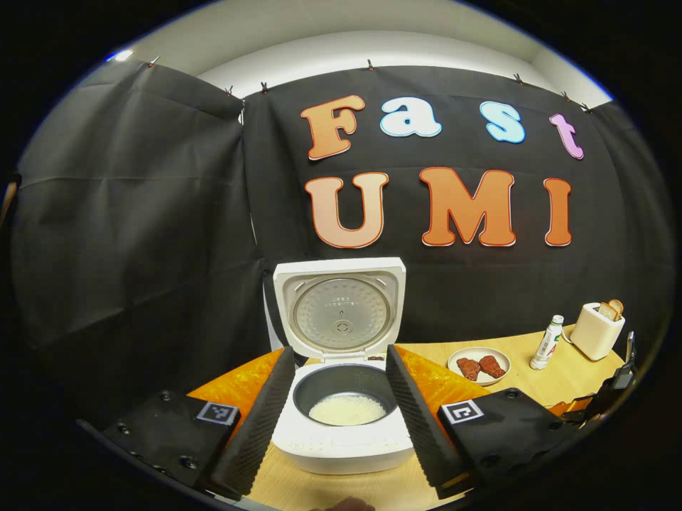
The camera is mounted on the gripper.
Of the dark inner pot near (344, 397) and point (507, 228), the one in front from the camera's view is the dark inner pot near (344, 397).
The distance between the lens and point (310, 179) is 874 millimetres.
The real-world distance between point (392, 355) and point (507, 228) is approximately 812 millimetres.
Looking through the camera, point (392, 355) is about 130 millimetres away.
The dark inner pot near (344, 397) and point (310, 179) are 857 millimetres apart.
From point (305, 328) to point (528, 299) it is 866 millimetres.
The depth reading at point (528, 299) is 672 millimetres.
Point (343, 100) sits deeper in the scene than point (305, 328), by 330 millimetres.
